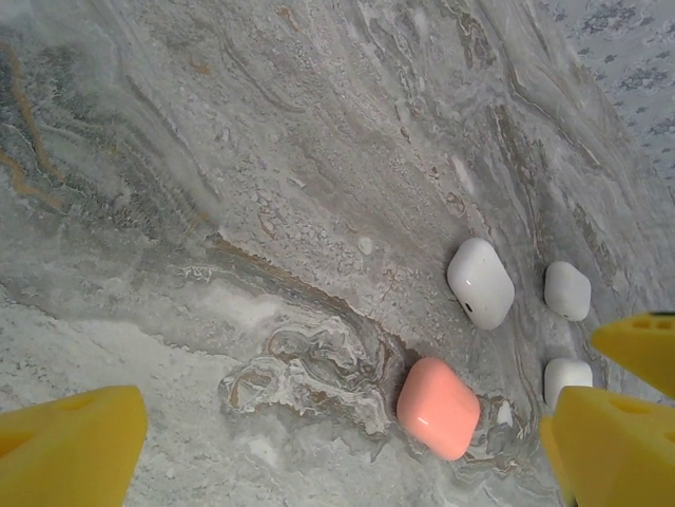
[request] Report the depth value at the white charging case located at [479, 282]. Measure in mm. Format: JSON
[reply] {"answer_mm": 267}
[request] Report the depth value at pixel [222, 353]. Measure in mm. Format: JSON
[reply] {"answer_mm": 176}
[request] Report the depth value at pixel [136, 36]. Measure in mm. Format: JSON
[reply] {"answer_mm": 166}
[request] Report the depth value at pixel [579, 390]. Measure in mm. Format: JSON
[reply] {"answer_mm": 84}
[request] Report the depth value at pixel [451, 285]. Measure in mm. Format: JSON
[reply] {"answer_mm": 270}
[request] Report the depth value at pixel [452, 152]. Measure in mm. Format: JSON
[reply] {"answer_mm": 297}
